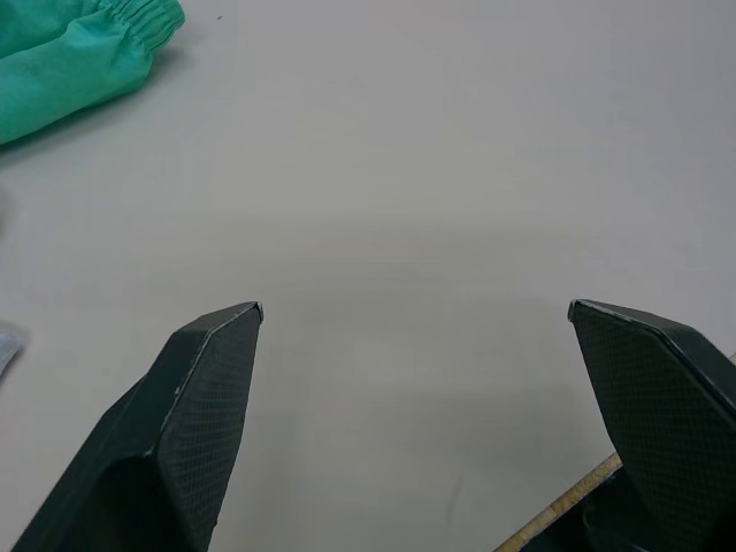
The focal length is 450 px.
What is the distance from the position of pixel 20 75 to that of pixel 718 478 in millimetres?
279

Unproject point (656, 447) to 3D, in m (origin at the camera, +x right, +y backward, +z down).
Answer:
(0.044, -0.069, 0.027)

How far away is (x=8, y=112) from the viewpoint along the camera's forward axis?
8.20 inches

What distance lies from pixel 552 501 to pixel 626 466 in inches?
1.00

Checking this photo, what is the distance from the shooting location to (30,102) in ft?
0.685

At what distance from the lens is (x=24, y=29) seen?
209 millimetres

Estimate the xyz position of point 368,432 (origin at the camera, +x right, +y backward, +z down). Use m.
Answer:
(0.000, -0.107, 0.037)

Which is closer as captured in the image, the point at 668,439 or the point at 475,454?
the point at 668,439

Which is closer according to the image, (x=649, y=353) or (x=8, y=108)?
(x=649, y=353)

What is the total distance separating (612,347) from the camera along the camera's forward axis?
0.085 m

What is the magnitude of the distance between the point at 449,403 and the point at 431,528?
2.7cm

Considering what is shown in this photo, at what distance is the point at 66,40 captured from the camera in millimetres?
202

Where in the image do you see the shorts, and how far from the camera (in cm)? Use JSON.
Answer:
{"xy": [81, 52], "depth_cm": 20.3}

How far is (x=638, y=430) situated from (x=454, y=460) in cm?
4.1

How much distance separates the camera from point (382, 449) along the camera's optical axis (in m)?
0.105

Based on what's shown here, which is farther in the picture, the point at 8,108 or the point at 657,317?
the point at 8,108

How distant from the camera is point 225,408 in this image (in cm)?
7.6

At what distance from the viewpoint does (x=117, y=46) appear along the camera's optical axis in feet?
0.680
